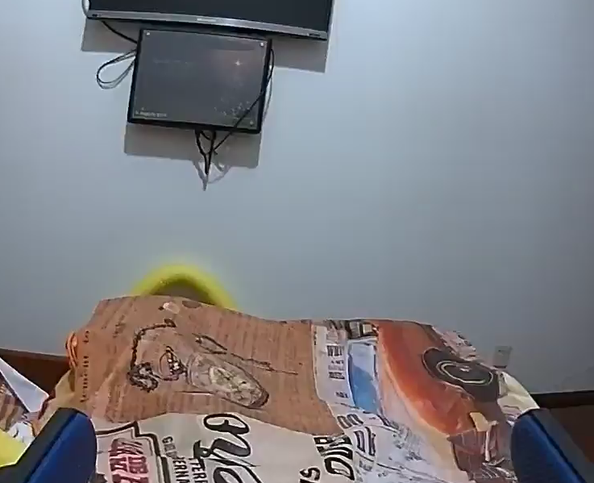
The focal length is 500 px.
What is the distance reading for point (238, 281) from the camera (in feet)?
5.204

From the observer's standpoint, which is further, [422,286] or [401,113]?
[422,286]

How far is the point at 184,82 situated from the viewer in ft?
4.477

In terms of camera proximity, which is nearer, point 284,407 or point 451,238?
point 284,407

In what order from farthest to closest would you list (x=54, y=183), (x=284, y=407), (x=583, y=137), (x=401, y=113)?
(x=583, y=137) → (x=401, y=113) → (x=54, y=183) → (x=284, y=407)

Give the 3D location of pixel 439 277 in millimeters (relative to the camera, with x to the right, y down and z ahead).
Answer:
(505, 125, 1703)

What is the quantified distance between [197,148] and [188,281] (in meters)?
0.410

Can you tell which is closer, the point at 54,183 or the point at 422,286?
the point at 54,183

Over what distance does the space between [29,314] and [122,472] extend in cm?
129.3

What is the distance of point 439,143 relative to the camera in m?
1.605

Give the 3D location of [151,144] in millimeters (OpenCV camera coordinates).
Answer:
(-446, -300, 1458)

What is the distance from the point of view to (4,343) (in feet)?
4.864

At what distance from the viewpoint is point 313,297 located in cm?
163.7

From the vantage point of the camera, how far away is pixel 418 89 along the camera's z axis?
61.33 inches

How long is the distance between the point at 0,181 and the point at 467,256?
1.620 metres

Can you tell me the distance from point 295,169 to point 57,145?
759mm

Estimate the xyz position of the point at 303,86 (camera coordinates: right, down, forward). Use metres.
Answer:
(0.019, -0.484, 1.498)

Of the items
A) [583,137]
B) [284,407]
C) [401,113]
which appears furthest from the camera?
[583,137]

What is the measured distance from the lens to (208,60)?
136.2cm

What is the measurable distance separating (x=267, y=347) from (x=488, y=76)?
4.173ft

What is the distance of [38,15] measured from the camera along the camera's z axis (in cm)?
130.8

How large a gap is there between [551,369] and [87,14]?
2216 millimetres

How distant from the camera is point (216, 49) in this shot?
136.0 cm
